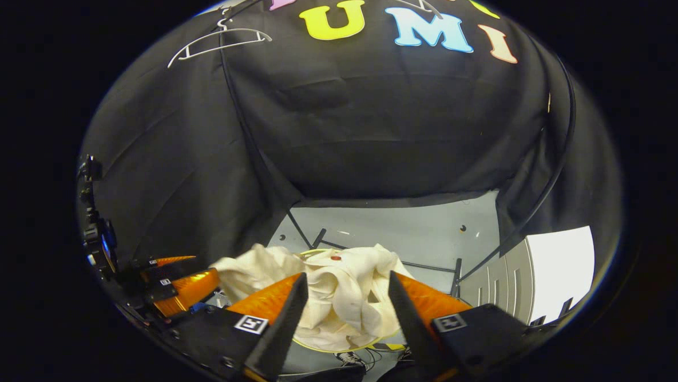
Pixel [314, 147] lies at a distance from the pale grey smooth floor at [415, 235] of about 881 mm.
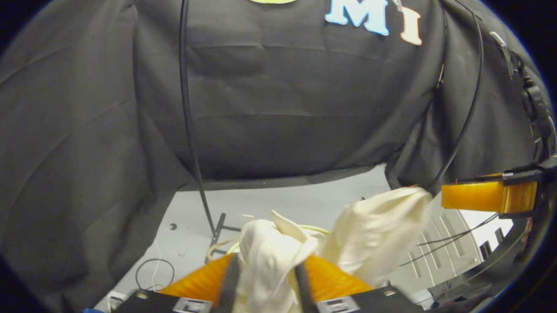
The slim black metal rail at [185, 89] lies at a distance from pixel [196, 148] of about 649 mm.
